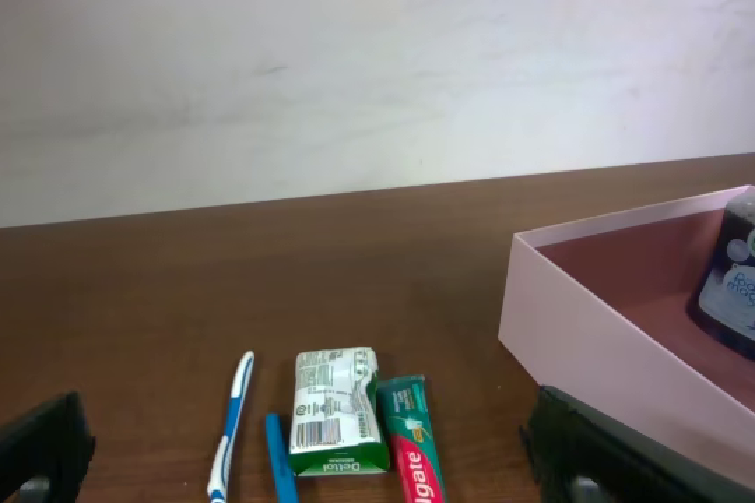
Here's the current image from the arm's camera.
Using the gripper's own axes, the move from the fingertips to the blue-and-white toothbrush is 5.2cm to the left, 15.7cm down and 10.2cm forward.
